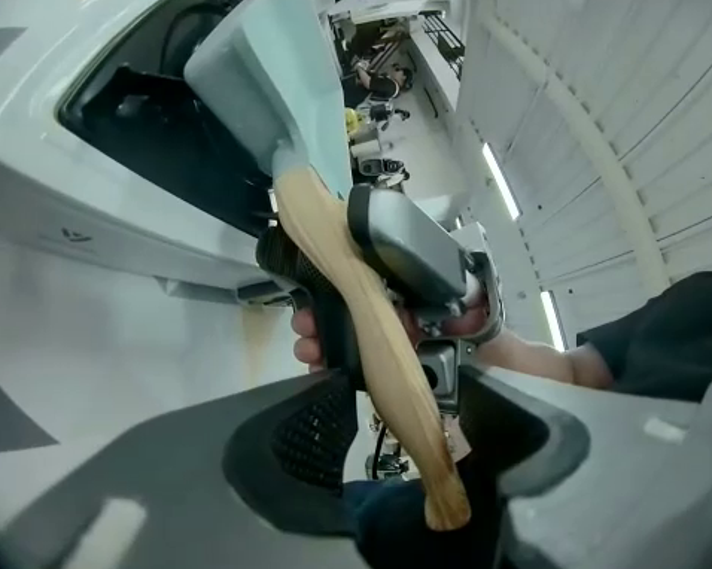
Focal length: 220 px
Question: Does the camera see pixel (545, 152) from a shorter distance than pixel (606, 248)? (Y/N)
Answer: N

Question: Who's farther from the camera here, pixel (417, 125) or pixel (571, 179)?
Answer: pixel (417, 125)

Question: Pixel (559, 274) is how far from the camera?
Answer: approx. 7.0 feet

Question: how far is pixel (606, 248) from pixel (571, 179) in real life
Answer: approx. 2.7 feet

